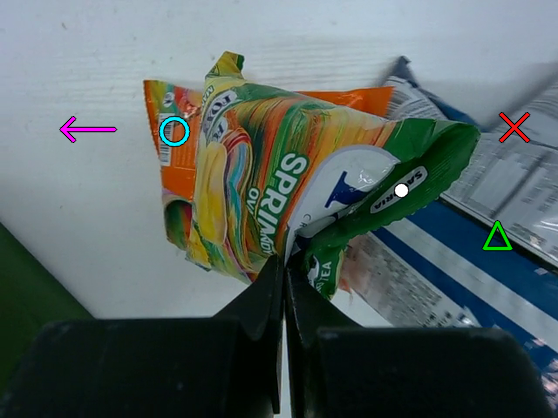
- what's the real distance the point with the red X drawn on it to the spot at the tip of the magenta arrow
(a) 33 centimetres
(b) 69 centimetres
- (a)
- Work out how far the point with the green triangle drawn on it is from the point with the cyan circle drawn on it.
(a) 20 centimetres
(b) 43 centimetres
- (a)
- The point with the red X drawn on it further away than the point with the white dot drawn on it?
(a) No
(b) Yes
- (b)
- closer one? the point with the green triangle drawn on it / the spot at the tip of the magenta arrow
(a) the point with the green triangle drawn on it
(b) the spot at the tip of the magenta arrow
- (a)
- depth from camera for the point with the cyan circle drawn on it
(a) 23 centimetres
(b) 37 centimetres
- (a)
